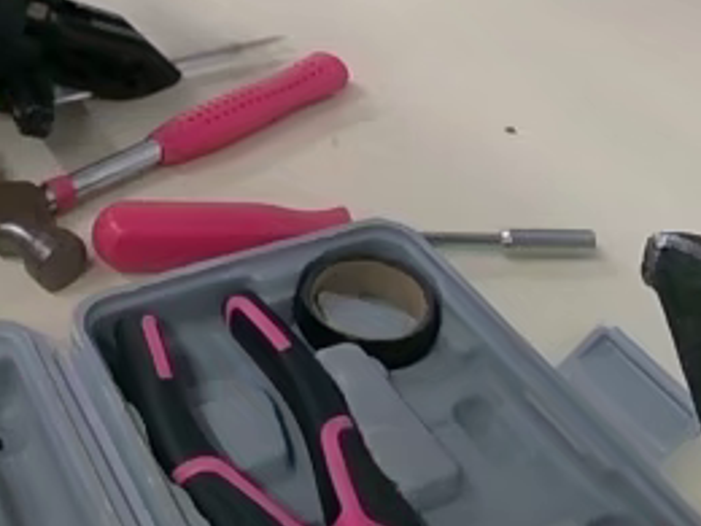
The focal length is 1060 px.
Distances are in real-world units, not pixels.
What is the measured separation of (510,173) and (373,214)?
64 mm

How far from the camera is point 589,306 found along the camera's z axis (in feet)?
1.165

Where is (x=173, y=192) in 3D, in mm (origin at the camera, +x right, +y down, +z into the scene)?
(-65, -26, 378)

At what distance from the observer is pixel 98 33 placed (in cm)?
40.4

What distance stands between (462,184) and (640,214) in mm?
64

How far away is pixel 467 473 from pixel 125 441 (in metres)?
0.089

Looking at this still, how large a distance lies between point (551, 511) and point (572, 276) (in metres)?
0.109

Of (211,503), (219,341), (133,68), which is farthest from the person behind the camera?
(133,68)

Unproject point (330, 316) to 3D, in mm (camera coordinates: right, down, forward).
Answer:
(-7, 16, 320)

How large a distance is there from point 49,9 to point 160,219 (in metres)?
0.108

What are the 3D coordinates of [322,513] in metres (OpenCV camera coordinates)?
(-0.008, 0.062, 0.265)

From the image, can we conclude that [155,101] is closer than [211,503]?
No

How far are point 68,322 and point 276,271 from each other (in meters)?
0.067

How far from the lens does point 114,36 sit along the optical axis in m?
0.409

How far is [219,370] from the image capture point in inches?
11.72

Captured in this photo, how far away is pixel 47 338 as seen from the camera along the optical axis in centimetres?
31.4

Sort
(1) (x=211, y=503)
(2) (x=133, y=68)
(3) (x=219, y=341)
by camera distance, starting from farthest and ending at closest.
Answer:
1. (2) (x=133, y=68)
2. (3) (x=219, y=341)
3. (1) (x=211, y=503)

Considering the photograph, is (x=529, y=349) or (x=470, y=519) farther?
(x=529, y=349)

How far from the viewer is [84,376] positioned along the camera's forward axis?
285 mm

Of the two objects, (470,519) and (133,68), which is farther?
(133,68)

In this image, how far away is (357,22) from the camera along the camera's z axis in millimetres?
503

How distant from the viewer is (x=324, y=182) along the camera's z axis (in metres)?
0.394

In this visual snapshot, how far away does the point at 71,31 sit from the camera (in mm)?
394
